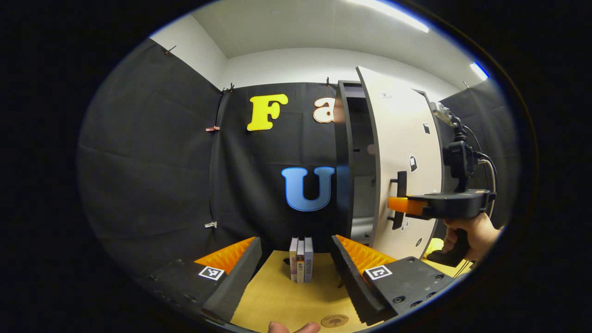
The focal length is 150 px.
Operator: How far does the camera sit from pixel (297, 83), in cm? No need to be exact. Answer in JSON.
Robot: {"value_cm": 97}
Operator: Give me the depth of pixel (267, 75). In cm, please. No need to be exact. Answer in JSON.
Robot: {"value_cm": 101}
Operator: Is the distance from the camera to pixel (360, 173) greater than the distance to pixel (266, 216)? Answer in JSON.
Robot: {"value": false}
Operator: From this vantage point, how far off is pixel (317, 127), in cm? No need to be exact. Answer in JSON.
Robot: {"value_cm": 94}
